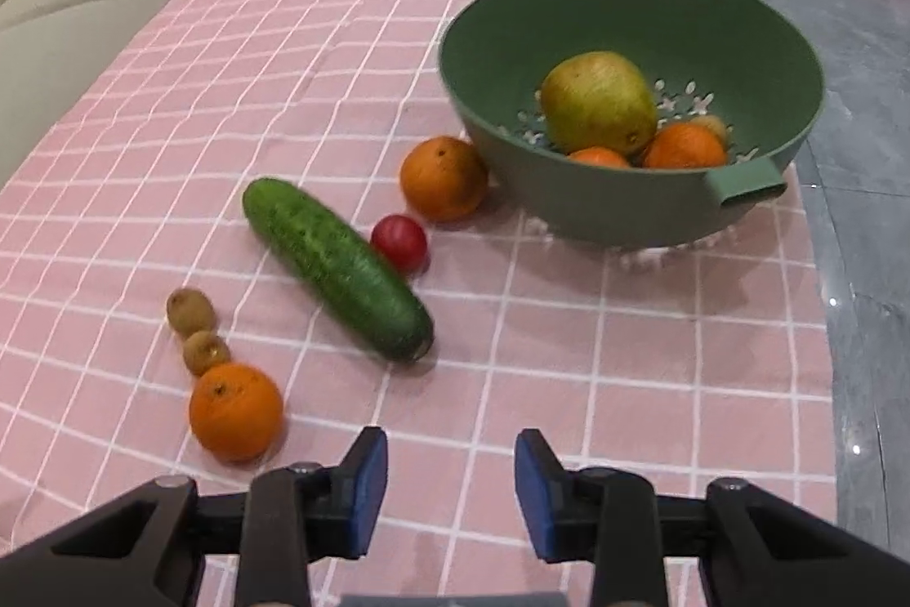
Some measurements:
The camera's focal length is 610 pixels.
If the robot picked up the yellow-green pear, it would carry it to the red tomato seen at (399, 242) by moving it to the left in the frame.
Left/right direction to push the yellow-green pear to the cucumber: left.
Since the green colander bowl seen at (773, 24) won't move, the cucumber must go to the right in the image to meet it.
For the red tomato seen at (399, 242) versus the yellow-green pear in the camera frame, the vertical direction is down.
